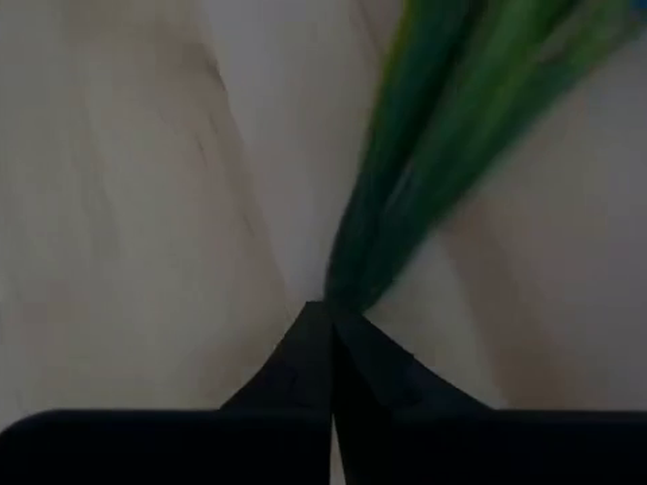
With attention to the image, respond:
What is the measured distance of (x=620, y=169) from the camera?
0.386ft

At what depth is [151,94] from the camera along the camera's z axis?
0.135m

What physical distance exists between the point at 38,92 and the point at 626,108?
0.576ft

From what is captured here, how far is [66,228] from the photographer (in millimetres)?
131

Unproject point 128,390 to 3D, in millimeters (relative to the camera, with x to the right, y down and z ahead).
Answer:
(-57, 43, 123)

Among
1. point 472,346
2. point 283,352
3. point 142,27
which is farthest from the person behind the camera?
point 142,27

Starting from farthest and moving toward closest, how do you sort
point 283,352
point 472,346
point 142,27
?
point 142,27, point 472,346, point 283,352

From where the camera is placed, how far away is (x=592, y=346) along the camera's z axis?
113 mm

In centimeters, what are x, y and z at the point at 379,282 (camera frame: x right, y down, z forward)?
(1.5, 1.1, 11.8)

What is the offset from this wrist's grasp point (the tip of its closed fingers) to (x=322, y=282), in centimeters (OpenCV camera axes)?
(-0.2, -0.8, 1.1)

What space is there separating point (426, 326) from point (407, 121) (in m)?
0.054

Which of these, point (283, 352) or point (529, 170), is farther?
point (529, 170)

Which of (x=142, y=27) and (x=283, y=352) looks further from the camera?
(x=142, y=27)

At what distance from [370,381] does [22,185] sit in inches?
5.17

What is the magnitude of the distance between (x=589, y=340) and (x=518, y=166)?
47mm

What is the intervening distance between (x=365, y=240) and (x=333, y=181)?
20 millimetres

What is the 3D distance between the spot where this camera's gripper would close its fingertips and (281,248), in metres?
0.026

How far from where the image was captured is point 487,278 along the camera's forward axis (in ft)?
0.386

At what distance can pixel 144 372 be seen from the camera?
0.123 metres

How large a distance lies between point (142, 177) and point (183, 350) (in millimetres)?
54

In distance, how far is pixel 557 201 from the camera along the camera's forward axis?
11.8 centimetres

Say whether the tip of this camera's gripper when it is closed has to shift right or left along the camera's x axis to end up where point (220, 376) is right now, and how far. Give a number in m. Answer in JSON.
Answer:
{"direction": "left", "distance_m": 0.031}

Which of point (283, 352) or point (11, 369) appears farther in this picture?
point (11, 369)

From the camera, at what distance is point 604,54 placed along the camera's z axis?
120 mm

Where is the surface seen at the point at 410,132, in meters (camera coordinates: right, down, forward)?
(0.023, -0.029, 0.118)

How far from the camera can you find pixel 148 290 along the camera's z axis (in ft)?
0.414

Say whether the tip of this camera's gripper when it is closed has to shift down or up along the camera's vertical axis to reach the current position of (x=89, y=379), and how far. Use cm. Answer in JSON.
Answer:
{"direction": "down", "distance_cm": 2.2}
